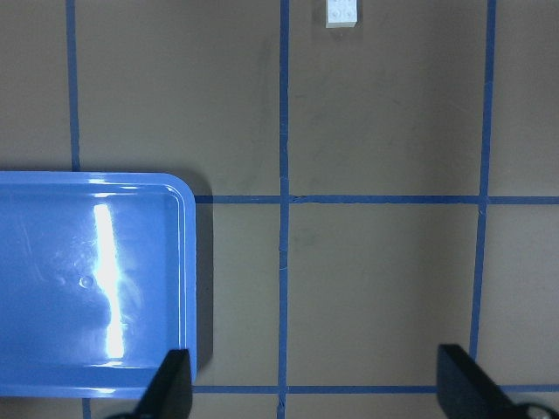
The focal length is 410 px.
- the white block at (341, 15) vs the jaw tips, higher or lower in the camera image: Higher
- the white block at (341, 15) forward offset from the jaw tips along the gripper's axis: 31.0 cm
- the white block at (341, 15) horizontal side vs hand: Right
